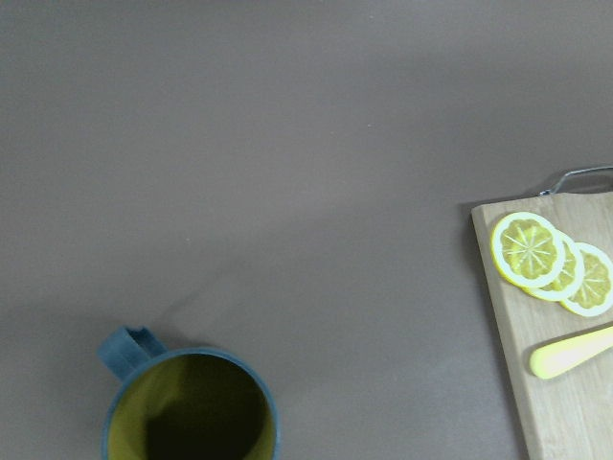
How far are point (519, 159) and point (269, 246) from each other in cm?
22.8

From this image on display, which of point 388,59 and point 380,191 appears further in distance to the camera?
point 388,59

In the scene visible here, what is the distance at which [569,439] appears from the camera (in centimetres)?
32.1

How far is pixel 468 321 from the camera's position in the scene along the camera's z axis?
1.127 ft

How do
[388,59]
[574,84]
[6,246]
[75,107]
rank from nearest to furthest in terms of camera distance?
[6,246]
[75,107]
[388,59]
[574,84]

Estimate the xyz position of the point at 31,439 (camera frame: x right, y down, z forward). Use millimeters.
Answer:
(-176, 134, 280)

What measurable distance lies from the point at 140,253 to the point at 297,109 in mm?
163

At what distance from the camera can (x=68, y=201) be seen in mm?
312

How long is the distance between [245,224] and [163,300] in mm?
79

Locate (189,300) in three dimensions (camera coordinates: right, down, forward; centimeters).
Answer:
(-8.4, 5.1, 31.2)

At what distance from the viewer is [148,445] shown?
279 mm

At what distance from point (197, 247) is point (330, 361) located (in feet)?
0.416

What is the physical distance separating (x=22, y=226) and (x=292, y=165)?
0.639 ft

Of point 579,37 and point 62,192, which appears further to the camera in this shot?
point 579,37

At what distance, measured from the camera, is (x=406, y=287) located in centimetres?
34.1

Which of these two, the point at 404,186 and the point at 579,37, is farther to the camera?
the point at 579,37

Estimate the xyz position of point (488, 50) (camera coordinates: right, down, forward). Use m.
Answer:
(0.163, -0.160, 0.398)

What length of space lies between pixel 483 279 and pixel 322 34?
241mm

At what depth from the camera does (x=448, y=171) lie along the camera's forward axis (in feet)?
1.205

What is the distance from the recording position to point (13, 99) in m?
0.319

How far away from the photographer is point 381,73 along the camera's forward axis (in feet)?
1.230

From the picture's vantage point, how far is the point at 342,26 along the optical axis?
378 millimetres

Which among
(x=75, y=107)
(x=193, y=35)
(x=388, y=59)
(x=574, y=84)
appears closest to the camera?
(x=75, y=107)
